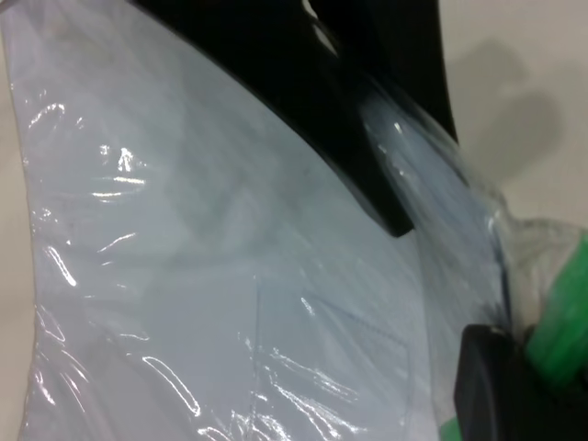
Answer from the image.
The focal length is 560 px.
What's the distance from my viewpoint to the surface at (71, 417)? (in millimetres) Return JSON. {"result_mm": 261}
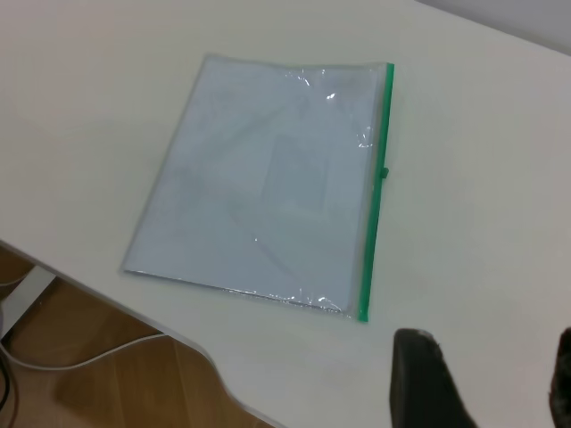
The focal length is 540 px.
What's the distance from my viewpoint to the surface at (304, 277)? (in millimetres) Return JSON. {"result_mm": 521}
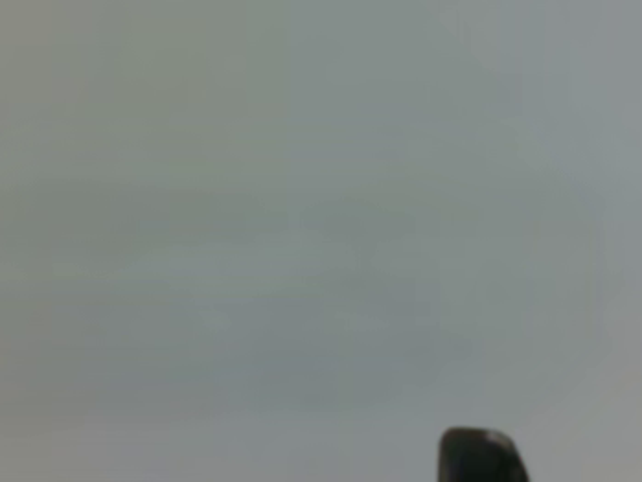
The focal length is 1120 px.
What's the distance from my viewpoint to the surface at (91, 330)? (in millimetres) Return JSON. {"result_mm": 434}
